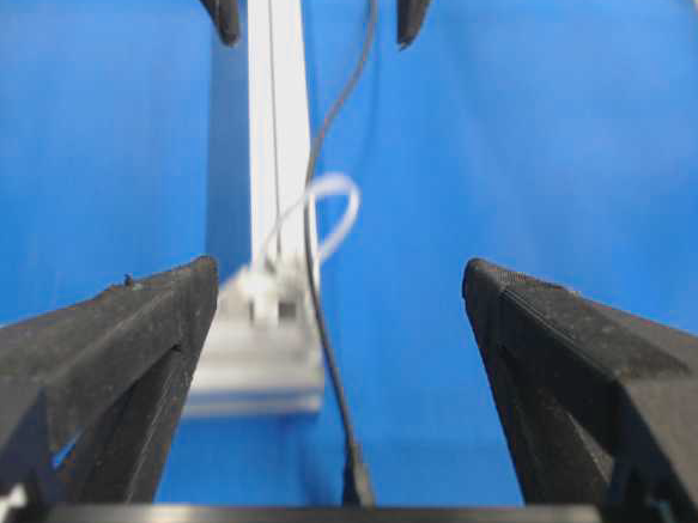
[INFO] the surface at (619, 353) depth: 0.091 metres.
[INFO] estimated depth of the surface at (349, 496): 0.300 metres.
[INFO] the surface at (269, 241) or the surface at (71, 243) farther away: The surface at (71, 243).
